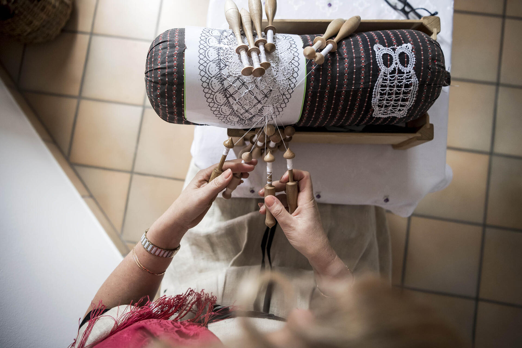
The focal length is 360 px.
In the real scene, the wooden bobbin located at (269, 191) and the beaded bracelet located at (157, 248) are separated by 0.19m, point to point.
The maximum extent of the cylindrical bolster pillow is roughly 0.41m.
